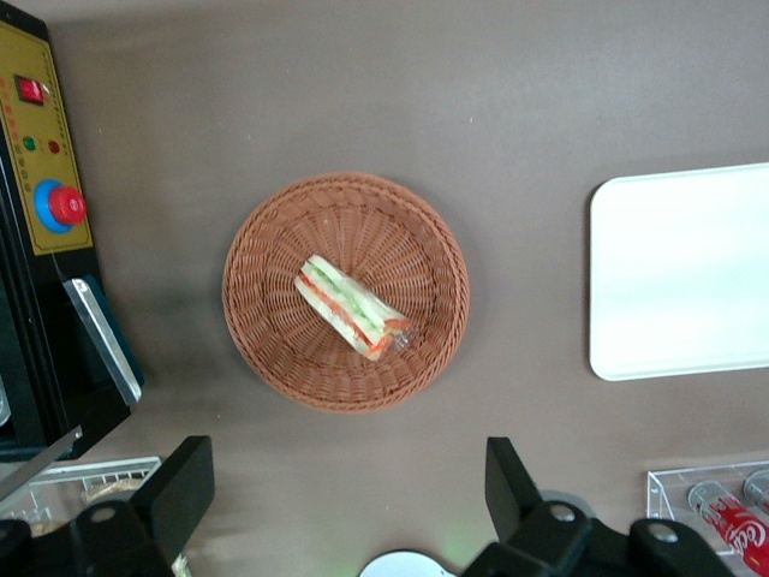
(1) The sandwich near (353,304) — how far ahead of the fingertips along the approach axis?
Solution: approximately 351 millimeters
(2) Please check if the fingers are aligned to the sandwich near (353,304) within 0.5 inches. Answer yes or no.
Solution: no
